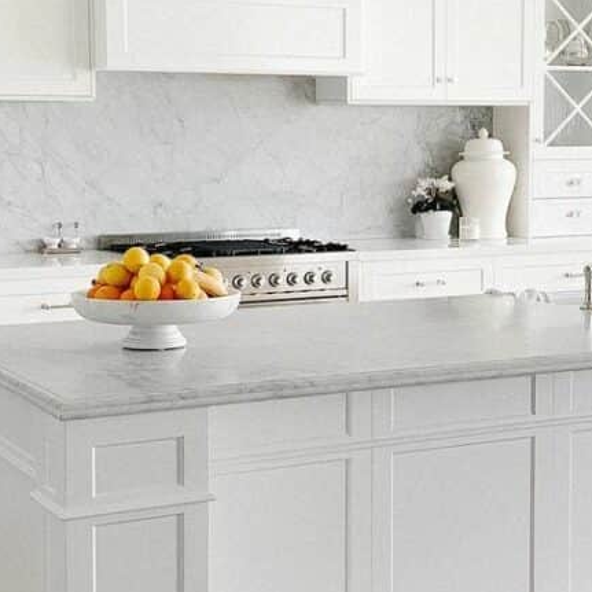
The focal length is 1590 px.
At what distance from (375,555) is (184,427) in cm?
68

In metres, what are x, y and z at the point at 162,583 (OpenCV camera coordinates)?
(-0.26, 0.55, 3.03)

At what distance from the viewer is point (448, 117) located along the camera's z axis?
278 inches

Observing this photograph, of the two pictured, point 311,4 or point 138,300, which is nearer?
point 138,300

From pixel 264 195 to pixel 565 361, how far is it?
327 cm

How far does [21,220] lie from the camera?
20.2 feet

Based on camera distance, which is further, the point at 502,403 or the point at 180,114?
the point at 180,114

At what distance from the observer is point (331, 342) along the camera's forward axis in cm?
364

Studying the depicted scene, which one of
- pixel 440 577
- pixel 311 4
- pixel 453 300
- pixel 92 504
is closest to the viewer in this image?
pixel 92 504

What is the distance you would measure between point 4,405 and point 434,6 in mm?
3645

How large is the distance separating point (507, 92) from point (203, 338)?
340 cm

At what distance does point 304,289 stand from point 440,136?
138 cm

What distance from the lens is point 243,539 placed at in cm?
332

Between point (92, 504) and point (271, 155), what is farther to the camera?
point (271, 155)

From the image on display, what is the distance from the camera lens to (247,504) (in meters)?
3.32

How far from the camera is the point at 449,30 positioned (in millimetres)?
6578

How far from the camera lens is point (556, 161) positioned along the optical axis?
6.89 meters

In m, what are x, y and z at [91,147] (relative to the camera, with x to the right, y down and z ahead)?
(-0.79, -0.57, 6.26)

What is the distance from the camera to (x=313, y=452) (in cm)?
340

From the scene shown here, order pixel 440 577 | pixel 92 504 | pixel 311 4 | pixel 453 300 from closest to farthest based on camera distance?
pixel 92 504 < pixel 440 577 < pixel 453 300 < pixel 311 4

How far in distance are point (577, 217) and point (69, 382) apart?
168 inches

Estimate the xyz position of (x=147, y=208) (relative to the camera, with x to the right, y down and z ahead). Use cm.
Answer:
(-59, -35, 640)

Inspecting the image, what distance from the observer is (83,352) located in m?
3.44
